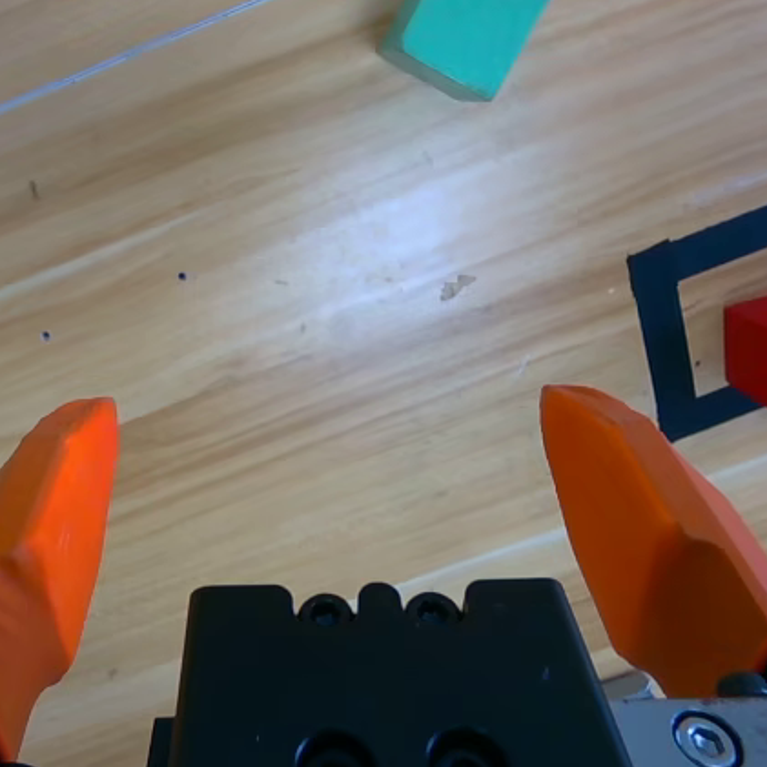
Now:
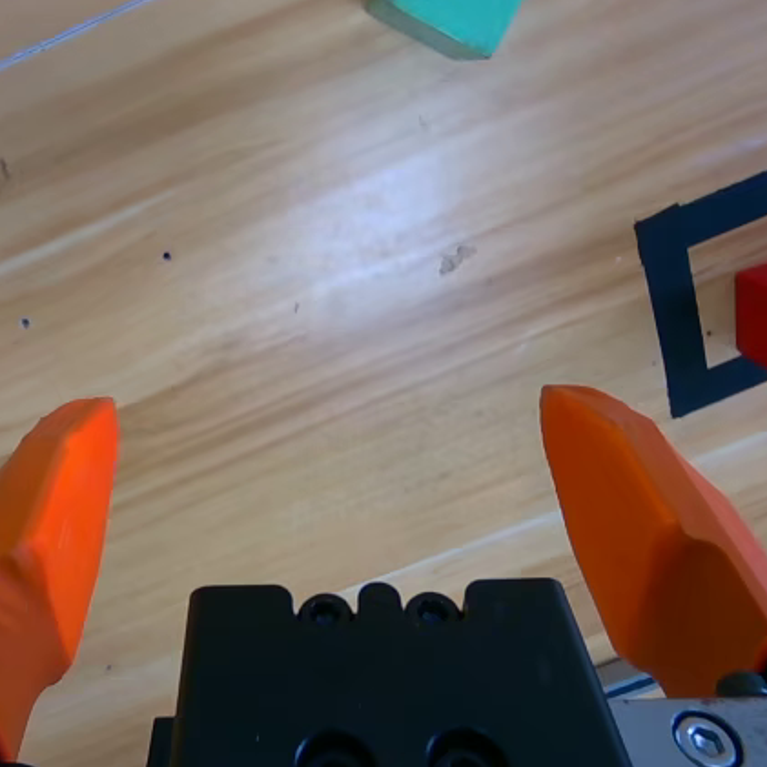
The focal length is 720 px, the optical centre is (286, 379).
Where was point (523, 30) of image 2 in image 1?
[524, 74]
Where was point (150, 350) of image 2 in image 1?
[163, 365]
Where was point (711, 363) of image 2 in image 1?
[699, 392]
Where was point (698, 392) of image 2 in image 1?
[687, 420]
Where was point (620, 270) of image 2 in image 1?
[612, 301]
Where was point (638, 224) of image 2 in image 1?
[630, 258]
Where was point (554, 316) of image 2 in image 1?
[549, 343]
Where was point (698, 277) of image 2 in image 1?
[688, 310]
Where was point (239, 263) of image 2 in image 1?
[251, 284]
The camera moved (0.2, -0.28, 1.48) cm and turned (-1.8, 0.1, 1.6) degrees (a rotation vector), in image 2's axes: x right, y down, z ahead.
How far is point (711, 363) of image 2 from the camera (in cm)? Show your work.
Same point in image 1: (699, 392)
Lens distortion: small
Corrected for the turn = (699, 392) rotated by (1.8, -0.1, -1.6) degrees = (697, 358)
Disparity in x = 697 - 711 = -14 px
Pixels from centre = 697 - 286 = 411 px
Depth = (focal length * move right - pixels from centre * move ahead) / disparity = (720 * 0.2 - 411 * 1.48) / (-14) = (144 - 608.28) / (-14) = -464.28 / (-14) = 33.2 cm
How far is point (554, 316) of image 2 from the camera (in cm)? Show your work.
Same point in image 1: (549, 343)
Lens distortion: small
Corrected for the turn = (549, 343) rotated by (1.8, -0.1, -1.6) degrees = (547, 313)
Disparity in x = 547 - 554 = -7 px, too small to triangulate
Estimated depth: about 32.0 cm
